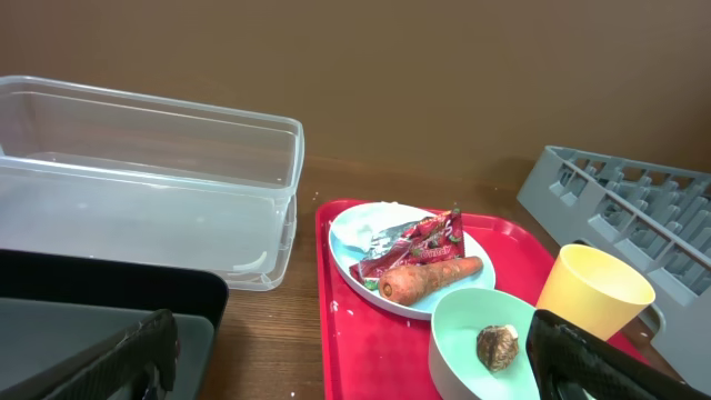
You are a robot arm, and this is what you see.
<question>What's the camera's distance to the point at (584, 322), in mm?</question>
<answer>305 millimetres</answer>
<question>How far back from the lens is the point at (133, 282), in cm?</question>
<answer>27.3 centimetres</answer>
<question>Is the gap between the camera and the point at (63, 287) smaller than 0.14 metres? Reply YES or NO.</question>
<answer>NO</answer>
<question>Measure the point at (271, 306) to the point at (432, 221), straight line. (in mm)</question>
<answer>175 millimetres</answer>
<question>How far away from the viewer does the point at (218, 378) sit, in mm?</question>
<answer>253 millimetres</answer>
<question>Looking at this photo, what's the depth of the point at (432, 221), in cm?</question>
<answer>36.7 centimetres</answer>
